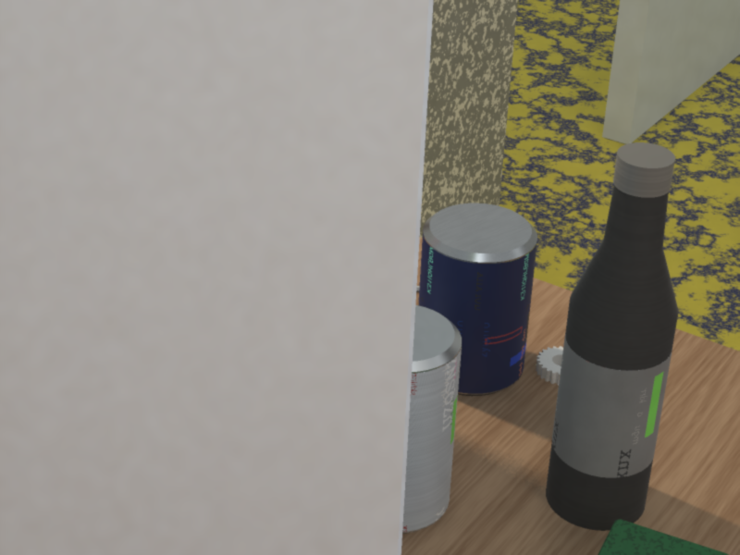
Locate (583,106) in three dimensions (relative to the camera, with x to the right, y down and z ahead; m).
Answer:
(0.468, -0.375, 3.131)

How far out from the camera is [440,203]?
2.361 meters

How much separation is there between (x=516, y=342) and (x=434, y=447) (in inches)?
6.18

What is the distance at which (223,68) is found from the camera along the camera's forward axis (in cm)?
48.9

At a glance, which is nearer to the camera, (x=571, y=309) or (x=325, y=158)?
(x=325, y=158)

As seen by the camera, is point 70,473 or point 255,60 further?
point 70,473

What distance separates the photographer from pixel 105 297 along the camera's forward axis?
20.73 inches

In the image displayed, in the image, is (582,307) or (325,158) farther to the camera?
(582,307)

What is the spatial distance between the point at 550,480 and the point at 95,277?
0.406 metres

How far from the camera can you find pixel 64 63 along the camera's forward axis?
0.476 meters

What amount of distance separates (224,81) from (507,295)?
17.51 inches

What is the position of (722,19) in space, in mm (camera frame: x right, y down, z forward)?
(797, -582, 3220)

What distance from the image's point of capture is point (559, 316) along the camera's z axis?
1034 mm

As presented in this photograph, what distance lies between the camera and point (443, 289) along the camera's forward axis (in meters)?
0.909

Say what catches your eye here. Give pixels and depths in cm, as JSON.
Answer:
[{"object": "bottle", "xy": [616, 353], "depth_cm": 77.3}]

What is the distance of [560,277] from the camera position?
8.236ft

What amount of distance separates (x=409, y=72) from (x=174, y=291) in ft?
0.393

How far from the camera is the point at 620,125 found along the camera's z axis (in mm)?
2959
